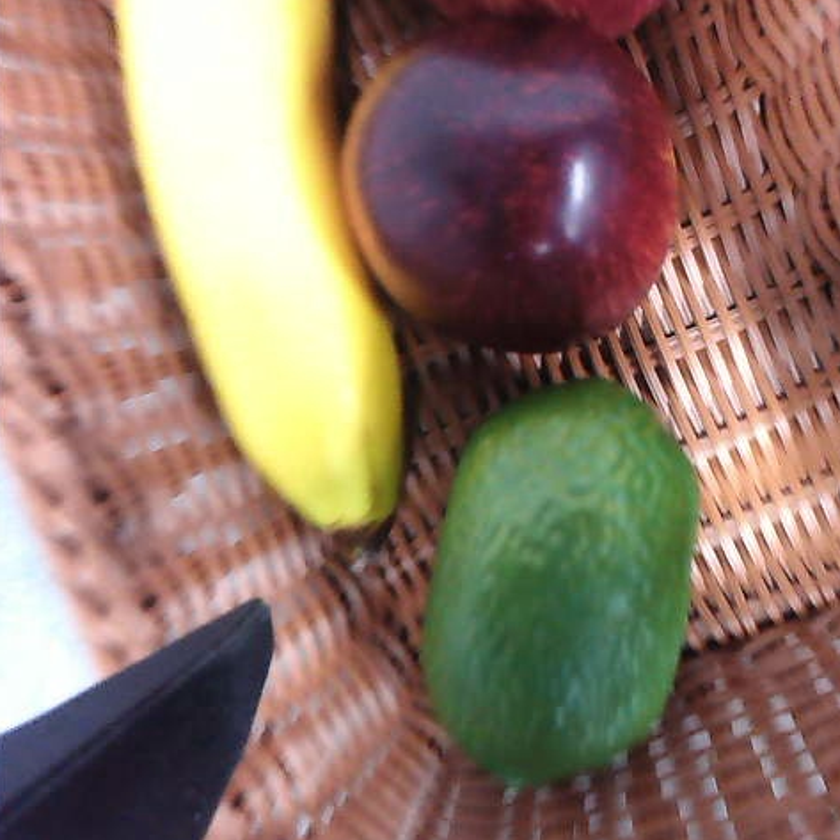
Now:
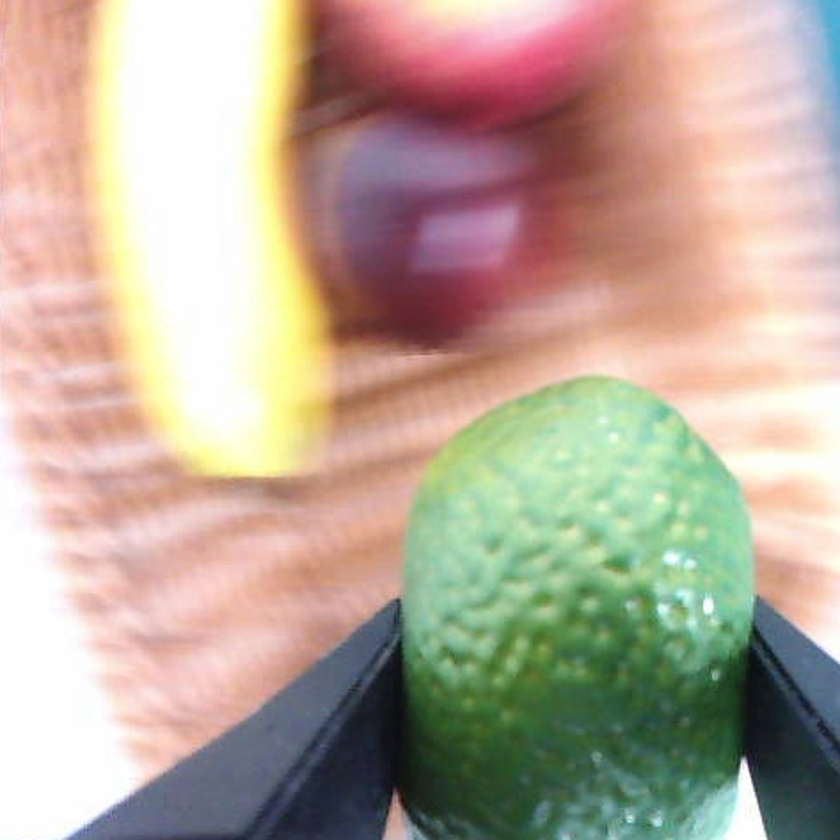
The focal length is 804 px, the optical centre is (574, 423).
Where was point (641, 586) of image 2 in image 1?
moved
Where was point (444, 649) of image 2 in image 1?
moved
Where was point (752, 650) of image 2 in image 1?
on the gripper
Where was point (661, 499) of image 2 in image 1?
moved
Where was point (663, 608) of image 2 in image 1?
moved
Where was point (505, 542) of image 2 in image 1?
moved
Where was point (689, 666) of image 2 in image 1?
moved
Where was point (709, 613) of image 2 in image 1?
moved
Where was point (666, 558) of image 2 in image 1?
moved
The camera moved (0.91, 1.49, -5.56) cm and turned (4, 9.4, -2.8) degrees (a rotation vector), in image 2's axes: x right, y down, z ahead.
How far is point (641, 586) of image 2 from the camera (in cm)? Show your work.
In image 1: it moved, so can't triangulate
Depth ≈ 8.7 cm
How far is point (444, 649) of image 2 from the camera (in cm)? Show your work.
In image 1: it moved, so can't triangulate
Depth ≈ 9.1 cm
